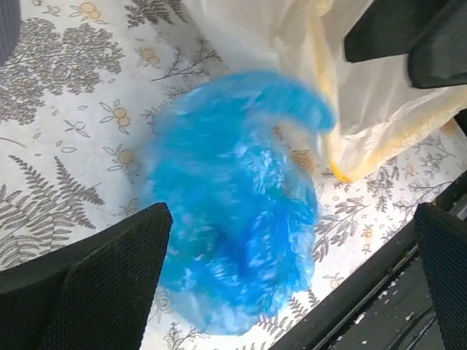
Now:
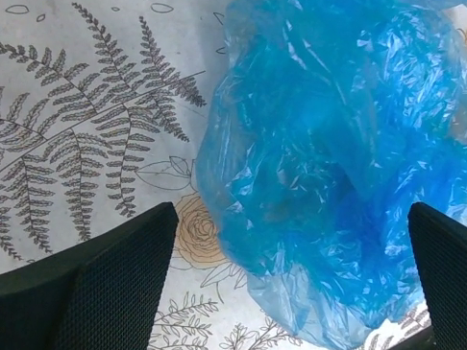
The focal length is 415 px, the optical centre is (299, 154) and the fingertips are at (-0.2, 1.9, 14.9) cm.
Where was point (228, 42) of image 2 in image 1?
[116, 163]
